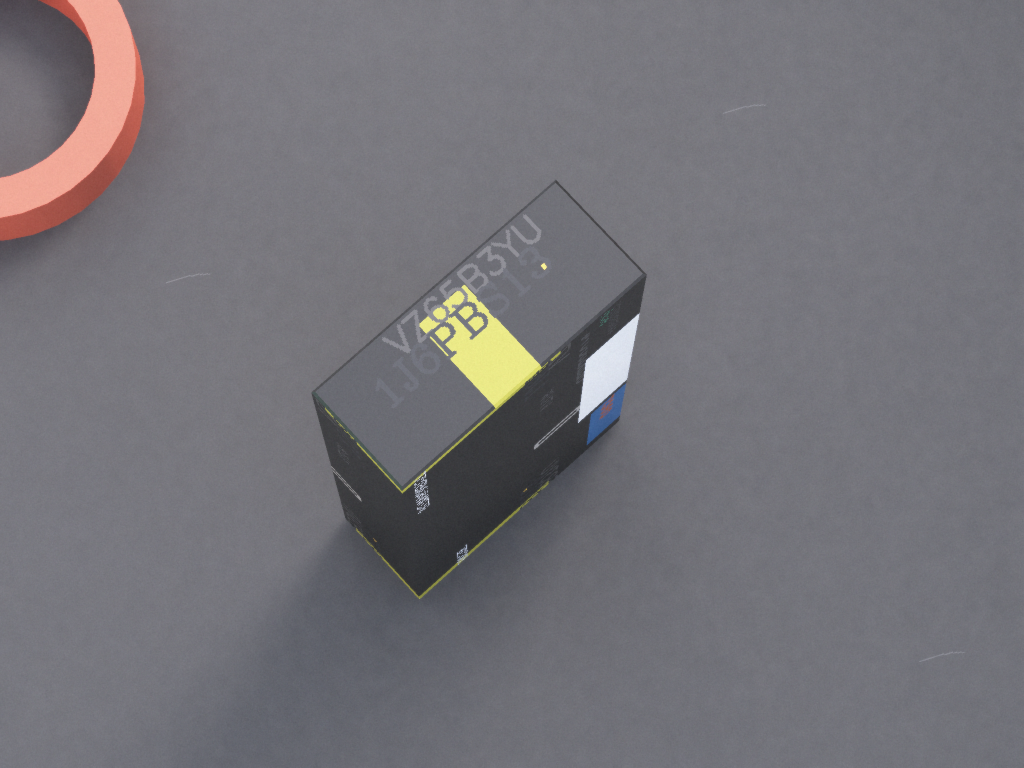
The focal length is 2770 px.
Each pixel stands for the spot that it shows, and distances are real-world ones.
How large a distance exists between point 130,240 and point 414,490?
0.226 metres

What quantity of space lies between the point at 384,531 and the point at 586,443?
93 millimetres

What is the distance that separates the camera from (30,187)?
36.07 inches

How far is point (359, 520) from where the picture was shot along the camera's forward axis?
2.893 ft

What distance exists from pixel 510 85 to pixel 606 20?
41 millimetres

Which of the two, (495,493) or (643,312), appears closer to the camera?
(495,493)

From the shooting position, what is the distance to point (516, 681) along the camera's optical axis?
2.958ft

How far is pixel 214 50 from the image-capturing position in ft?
3.129

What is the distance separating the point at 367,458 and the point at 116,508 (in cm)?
19.1

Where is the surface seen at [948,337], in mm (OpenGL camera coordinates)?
(147, 16, -930)

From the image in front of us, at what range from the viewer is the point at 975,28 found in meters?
0.957

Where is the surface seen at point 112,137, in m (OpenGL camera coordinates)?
(-0.133, 0.082, -0.920)

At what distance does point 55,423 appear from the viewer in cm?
92.2

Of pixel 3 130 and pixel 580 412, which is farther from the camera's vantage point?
pixel 3 130

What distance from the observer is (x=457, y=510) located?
826mm

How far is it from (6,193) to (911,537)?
32.0 cm

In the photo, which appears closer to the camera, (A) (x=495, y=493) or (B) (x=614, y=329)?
(B) (x=614, y=329)

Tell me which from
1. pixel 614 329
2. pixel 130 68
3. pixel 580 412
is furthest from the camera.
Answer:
pixel 130 68

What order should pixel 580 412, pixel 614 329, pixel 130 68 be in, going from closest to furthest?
1. pixel 614 329
2. pixel 580 412
3. pixel 130 68

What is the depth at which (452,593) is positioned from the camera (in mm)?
909

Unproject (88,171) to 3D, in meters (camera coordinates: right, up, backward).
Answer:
(-0.140, 0.070, -0.918)

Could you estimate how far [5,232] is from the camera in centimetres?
92.9

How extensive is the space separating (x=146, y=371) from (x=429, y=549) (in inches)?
5.44
